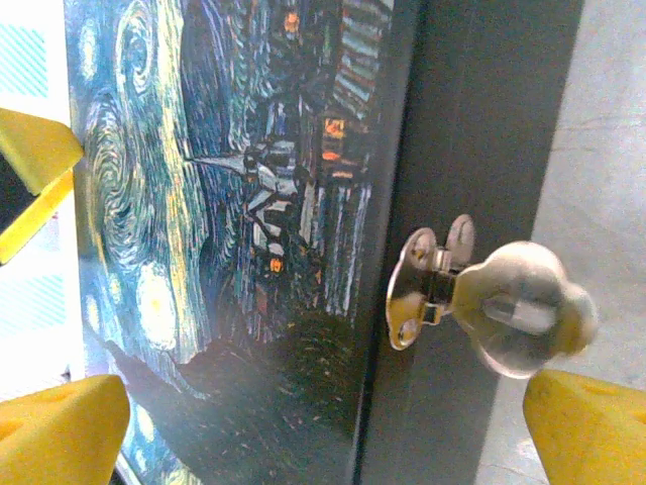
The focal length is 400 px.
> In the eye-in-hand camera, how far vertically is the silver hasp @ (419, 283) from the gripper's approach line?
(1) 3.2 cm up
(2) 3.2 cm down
(1)
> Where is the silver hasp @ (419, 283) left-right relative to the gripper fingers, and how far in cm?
1.8 cm right.
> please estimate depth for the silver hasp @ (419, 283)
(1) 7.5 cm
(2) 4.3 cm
(1)
